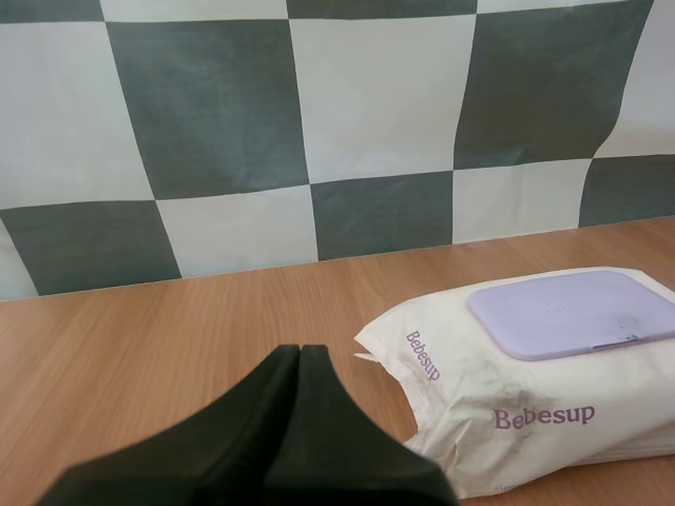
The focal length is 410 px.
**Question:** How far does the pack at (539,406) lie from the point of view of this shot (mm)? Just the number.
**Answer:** 196

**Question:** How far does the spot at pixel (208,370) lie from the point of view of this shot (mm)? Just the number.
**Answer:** 320

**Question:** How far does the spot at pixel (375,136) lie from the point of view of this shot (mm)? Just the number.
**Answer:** 414

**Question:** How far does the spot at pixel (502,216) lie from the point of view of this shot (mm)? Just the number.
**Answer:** 470

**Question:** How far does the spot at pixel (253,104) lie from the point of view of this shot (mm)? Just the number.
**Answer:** 384

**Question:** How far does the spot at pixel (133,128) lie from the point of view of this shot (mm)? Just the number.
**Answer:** 377

